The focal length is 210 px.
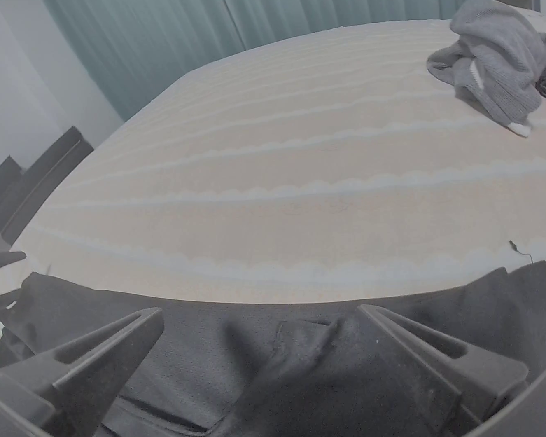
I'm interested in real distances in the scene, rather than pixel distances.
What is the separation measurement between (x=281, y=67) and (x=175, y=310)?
559mm

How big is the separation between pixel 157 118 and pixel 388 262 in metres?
0.649

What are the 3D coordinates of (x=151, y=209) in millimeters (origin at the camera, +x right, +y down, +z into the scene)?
(-149, -9, 239)

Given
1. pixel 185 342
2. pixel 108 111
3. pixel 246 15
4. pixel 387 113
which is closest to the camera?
pixel 185 342

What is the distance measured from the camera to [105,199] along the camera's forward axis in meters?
0.310

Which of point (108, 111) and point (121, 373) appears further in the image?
point (108, 111)

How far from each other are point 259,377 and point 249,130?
0.928 ft

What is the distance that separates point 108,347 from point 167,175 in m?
0.271

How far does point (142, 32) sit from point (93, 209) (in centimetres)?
168.8

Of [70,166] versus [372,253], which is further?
[70,166]

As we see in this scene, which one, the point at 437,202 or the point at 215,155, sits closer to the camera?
the point at 437,202

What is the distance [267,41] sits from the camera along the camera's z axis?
41.65 inches

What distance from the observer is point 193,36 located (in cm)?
108.0

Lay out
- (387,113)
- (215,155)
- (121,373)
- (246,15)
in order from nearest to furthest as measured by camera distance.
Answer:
(121,373), (387,113), (215,155), (246,15)

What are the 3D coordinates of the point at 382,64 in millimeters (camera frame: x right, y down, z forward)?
(210, -278, 316)

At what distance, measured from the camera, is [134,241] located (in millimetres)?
213

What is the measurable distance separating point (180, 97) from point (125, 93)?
5.372ft

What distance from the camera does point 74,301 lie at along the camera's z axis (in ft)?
0.558

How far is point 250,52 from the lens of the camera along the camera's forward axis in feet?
2.671

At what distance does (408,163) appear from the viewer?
169 mm

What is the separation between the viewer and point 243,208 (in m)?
0.195

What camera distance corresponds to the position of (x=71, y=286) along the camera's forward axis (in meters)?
0.188

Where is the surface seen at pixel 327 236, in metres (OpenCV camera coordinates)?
(0.040, 0.013, 0.153)
